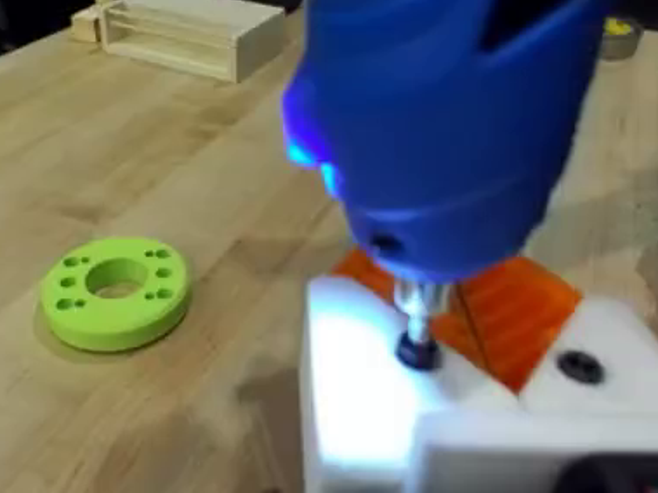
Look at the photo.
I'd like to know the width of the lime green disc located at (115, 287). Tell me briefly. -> Roughly 87 millimetres.
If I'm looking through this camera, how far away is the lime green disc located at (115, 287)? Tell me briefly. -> 405 millimetres or so.
